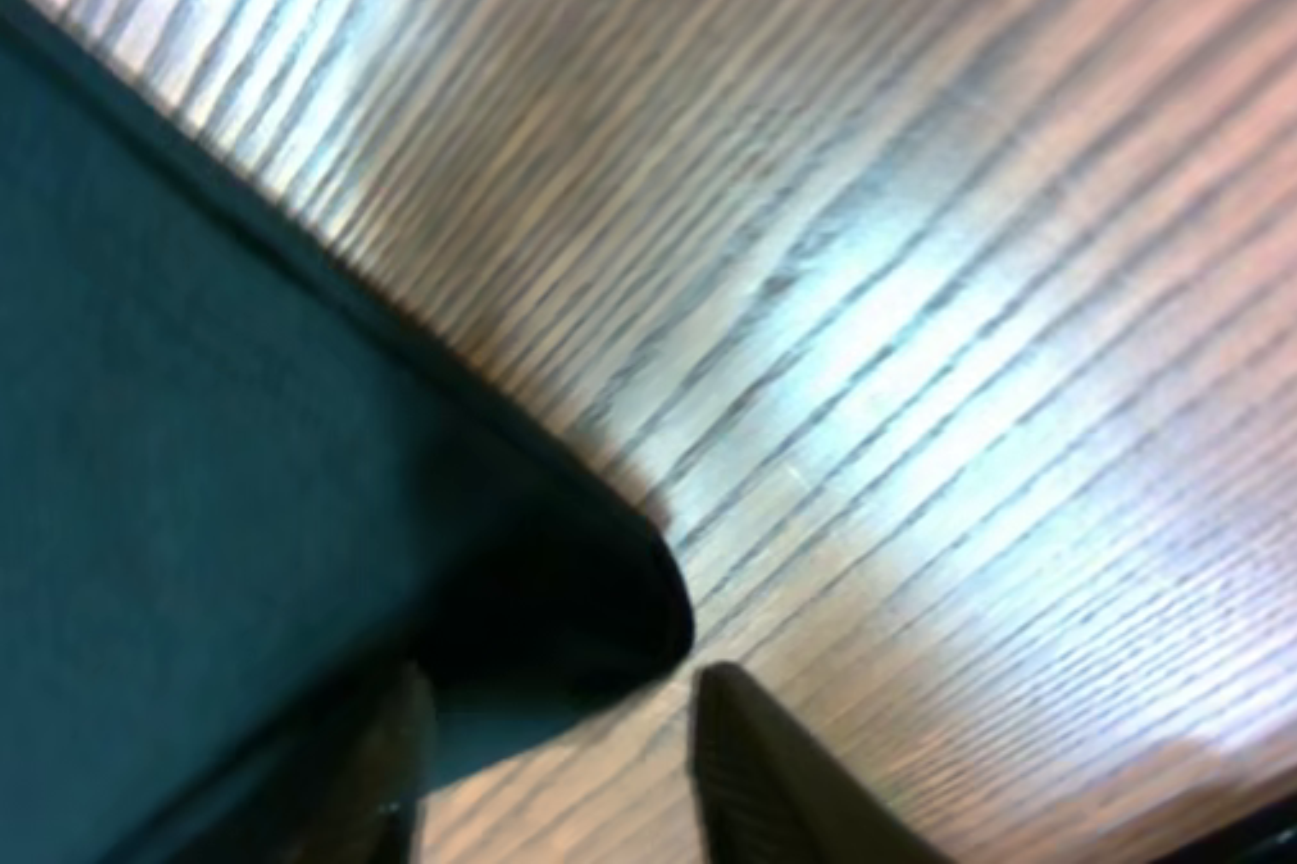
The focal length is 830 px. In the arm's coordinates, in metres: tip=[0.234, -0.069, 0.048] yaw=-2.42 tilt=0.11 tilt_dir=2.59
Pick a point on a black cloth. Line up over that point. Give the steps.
Black cloth: pixel (144, 493)
Going straight down, the gripper lands at: (546, 434)
Error right in the picture ≈ -0.072 m
Error up in the picture ≈ -0.012 m
Picture right, in the arm's axes = (cos(yaw), sin(yaw)) = (cos(-2.42), sin(-2.42)) = (-0.751, -0.661)
Picture up, in the arm's axes = (-sin(yaw), cos(yaw)) = (0.661, -0.751)
Move = error right × picture right + error up × picture up = -0.072 × (-0.751, -0.661) + (-0.012) × (0.661, -0.751) = (0.046, 0.057) m
Goal = tip + move = (0.234, -0.069) + (0.046, 0.057) = (0.280, -0.012) m
Length of the move = √(0.046² + 0.057²) = 0.073 m
Lined up before the move (within 0.02 m)? 0.073 ≥ 0.02, so no
